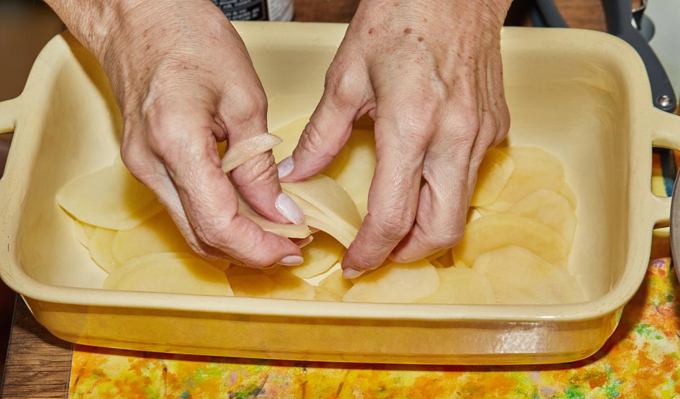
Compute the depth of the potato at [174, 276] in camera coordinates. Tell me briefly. Somewhere near 0.401 metres.
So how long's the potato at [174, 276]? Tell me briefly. Looks like 0.060 metres.
